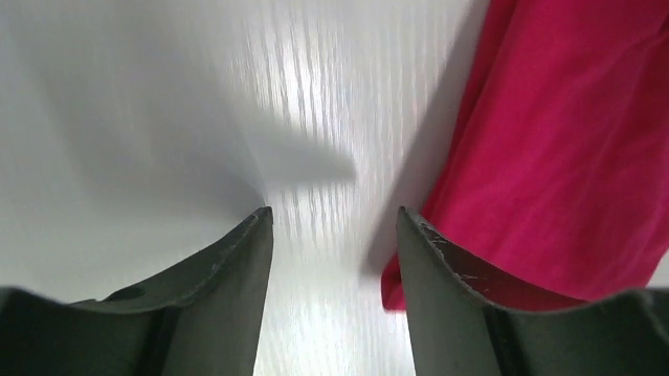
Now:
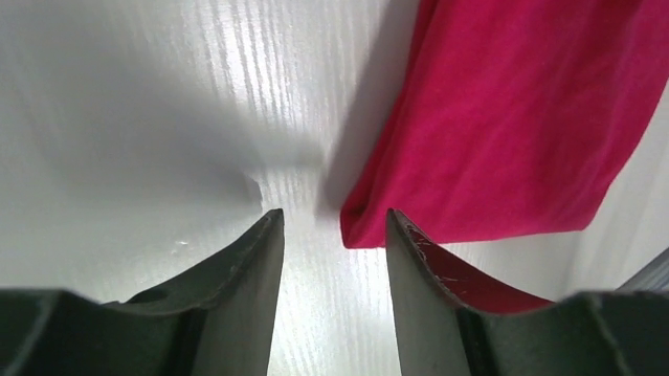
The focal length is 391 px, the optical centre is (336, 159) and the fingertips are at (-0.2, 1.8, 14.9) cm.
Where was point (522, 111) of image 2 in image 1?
[563, 188]
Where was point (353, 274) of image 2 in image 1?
[390, 333]
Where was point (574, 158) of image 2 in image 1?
[619, 230]
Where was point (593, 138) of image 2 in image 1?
[639, 212]
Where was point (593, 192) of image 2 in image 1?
[643, 262]
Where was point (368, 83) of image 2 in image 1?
[414, 159]
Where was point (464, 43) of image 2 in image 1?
[506, 124]
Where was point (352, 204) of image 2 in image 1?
[392, 269]
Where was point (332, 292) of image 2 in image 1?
[369, 350]
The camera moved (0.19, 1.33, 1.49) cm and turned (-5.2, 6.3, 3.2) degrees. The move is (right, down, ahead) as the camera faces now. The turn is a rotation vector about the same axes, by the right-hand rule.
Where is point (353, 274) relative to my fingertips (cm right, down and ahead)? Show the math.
In image 1: (390, 333)
Lens distortion: small, but there's too little parallax to triangulate reliably
Depth by eye: about 19.1 cm
Right of the camera = (x - centre x) * depth / focal length = (353 - 336) * 19.1 / 391 = 0.8 cm
Down from the camera = (y - centre y) * depth / focal length = (274 - 159) * 19.1 / 391 = 5.6 cm
Offset = (right, down, depth) - fingertips = (0.8, 5.6, 19.1) - (-0.2, 1.8, 14.9) = (1.0, 3.8, 4.2) cm
Would the fingertips close on that exact spot? no
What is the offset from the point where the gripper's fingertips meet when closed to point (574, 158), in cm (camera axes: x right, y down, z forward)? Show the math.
In image 1: (619, 230)
Lens distortion: too large to triangulate
Depth by eye: about 25.0 cm
Right of the camera: about 15.5 cm
Down from the camera: about 0.0 cm
Offset = (right, down, depth) - fingertips = (15.5, 0.0, 25.0) - (-0.2, 1.8, 14.9) = (15.7, -1.8, 10.1) cm
Would the fingertips close on that exact spot? no
